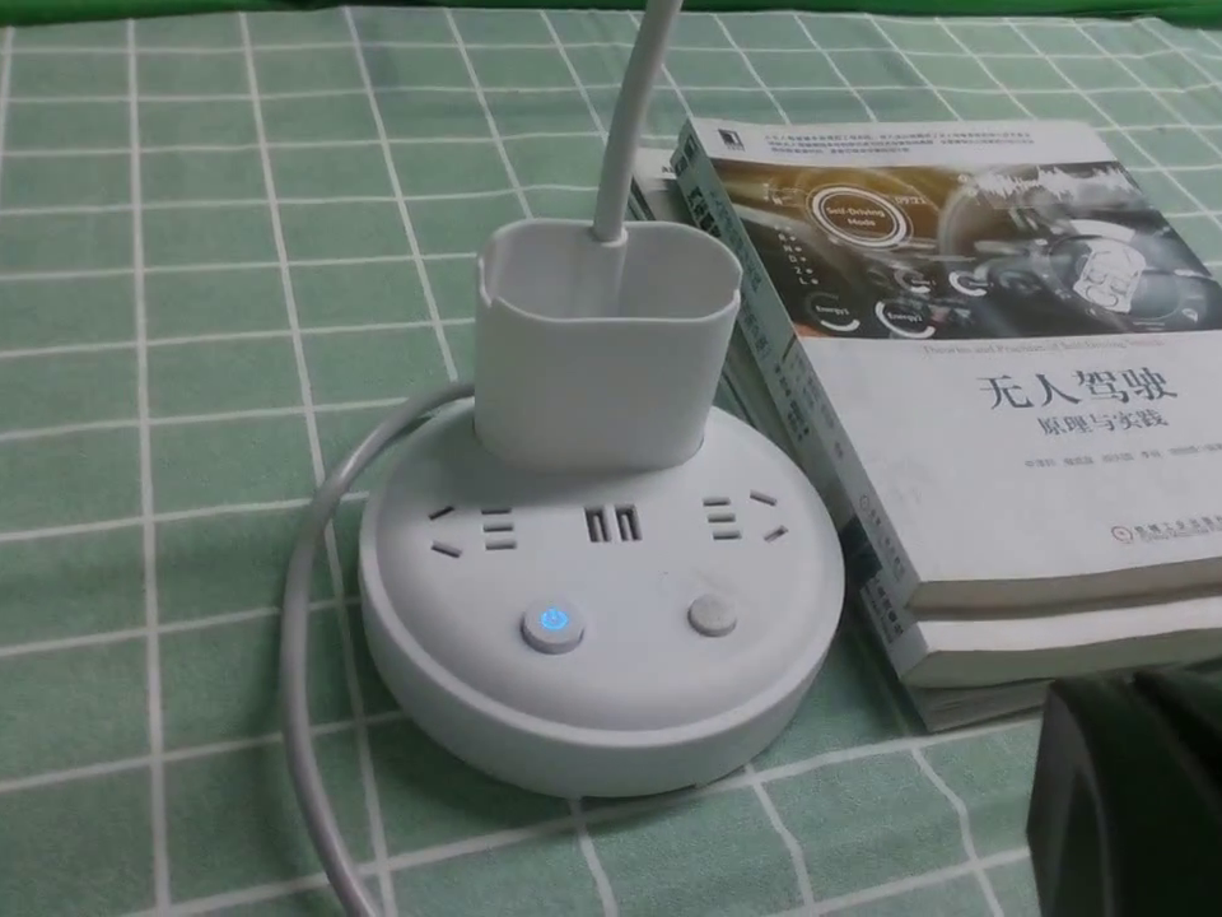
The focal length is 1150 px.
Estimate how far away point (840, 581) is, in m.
0.324
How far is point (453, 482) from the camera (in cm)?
32.4
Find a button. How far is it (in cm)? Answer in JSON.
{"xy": [550, 625], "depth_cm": 29.0}
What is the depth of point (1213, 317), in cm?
43.1
